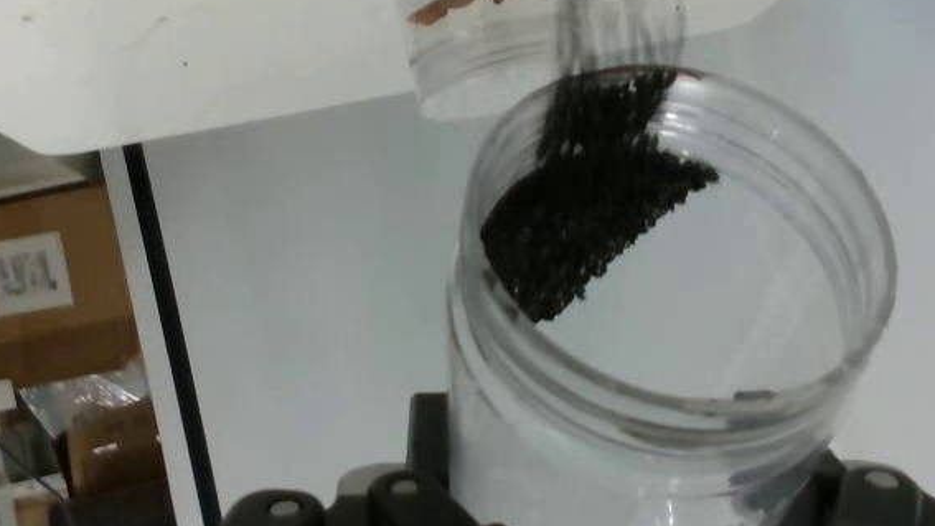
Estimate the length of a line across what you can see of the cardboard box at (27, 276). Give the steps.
Actual span: about 23.4 cm
Edges: (12, 199), (49, 382)
Apparent span = sqrt((49 - 12)^2 + (382 - 199)^2) = 187 px
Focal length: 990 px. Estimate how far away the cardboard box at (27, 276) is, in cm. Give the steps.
Depth = focal length * actual span / apparent span = 990 * 23.4 / 187 = 123.9 cm
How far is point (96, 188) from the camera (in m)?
1.247
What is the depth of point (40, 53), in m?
0.558
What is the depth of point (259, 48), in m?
0.629
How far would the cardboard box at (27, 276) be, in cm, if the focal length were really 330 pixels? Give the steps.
Depth = focal length * actual span / apparent span = 330 * 23.4 / 187 = 41.3 cm
